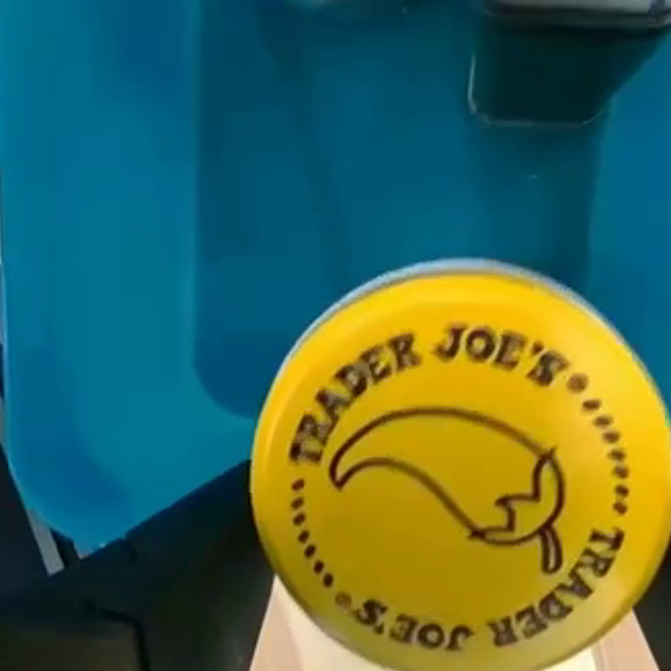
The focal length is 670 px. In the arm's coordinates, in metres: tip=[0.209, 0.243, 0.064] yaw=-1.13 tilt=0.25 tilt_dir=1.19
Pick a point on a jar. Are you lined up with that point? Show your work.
Jar: pixel (462, 487)
Going straight down, the gripper lands at: (449, 486)
Error right in the picture ~ 0.003 m
Error up in the picture ~ 0.012 m
Picture right, in the arm's axes = (cos(yaw), sin(yaw)) = (cos(-1.13), sin(-1.13)) = (0.427, -0.904)
Picture up, in the arm's axes = (-sin(yaw), cos(yaw)) = (0.904, 0.427)
Move = error right * picture right + error up * picture up = 0.003 * (0.427, -0.904) + 0.012 * (0.904, 0.427) = (0.012, 0.002) m
Goal = tip + move = (0.209, 0.243) + (0.012, 0.002) = (0.221, 0.245) m
Distance to move = sqrt(0.012**2 + 0.002**2) = 0.012 m
Lined up (within 0.02 m)? 0.012 < 0.02, so yes
